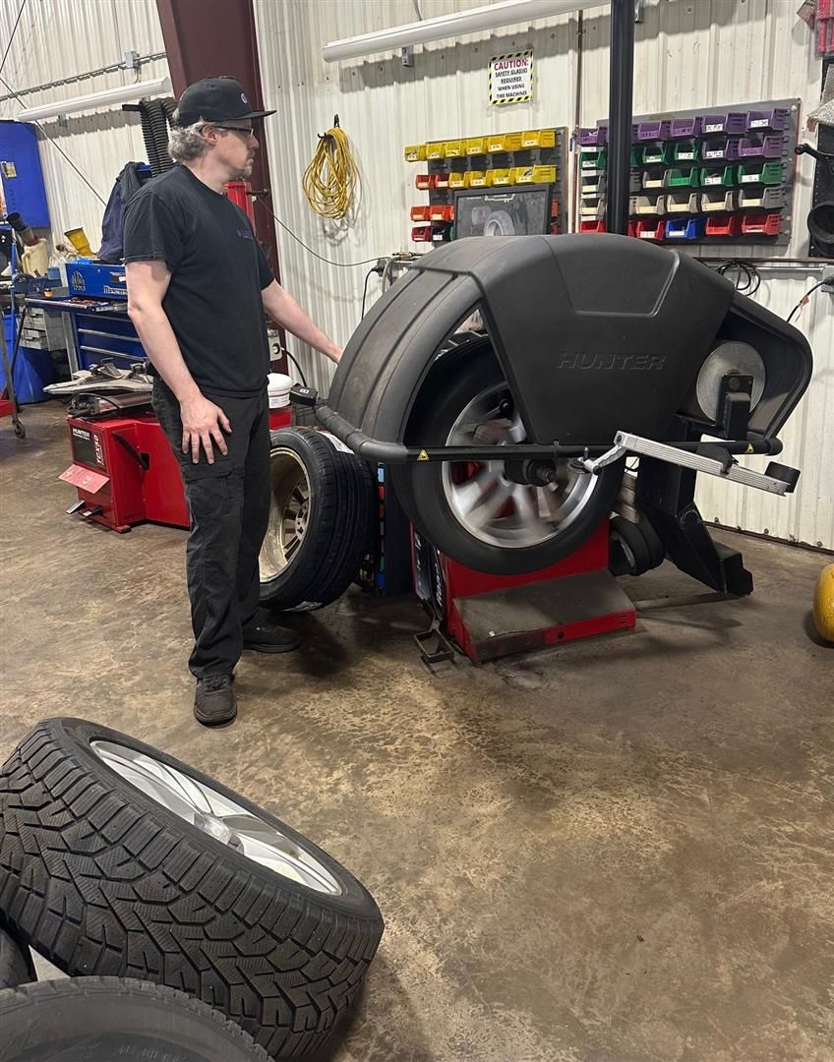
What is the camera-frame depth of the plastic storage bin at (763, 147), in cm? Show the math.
Edge pixels: (738, 146), (783, 146)
Physical span across the view ≈ 16.5 cm
Span in pixels = 783 − 738 = 45 px
Focal length ≈ 910 px
Distance = focal length × physical span ÷ span in pixels = 910 × 16.5 ÷ 45 = 333.7 cm
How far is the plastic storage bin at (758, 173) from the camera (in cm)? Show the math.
Edge pixels: (737, 175), (785, 173)
Physical span across the view ≈ 17.4 cm
Span in pixels = √((785 − 737)² + (175 − 173)²) = 48 px
Distance = focal length × physical span ÷ span in pixels = 910 × 17.4 ÷ 48 = 329.9 cm
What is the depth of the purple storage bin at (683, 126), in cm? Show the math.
Edge pixels: (668, 130), (702, 126)
Physical span across the view ≈ 12.6 cm
Span in pixels = √((702 − 668)² + (130 − 126)²) = 34 px
Distance = focal length × physical span ÷ span in pixels = 910 × 12.6 ÷ 34 = 337.2 cm
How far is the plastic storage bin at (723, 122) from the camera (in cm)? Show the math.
Edge pixels: (701, 123), (746, 123)
Physical span across the view ≈ 16.6 cm
Span in pixels = 746 − 701 = 45 px
Distance = focal length × physical span ÷ span in pixels = 910 × 16.6 ÷ 45 = 335.7 cm
